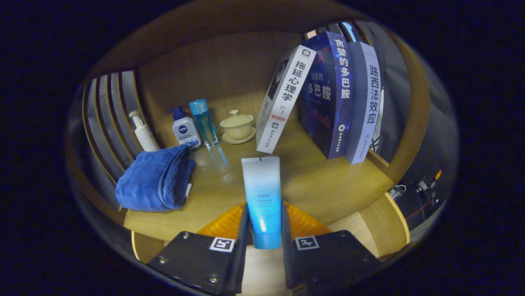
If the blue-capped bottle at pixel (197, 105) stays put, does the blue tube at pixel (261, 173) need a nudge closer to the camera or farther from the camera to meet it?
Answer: Farther
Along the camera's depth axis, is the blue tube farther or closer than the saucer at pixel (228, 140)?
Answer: Closer
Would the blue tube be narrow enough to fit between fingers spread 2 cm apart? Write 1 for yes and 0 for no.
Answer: 0
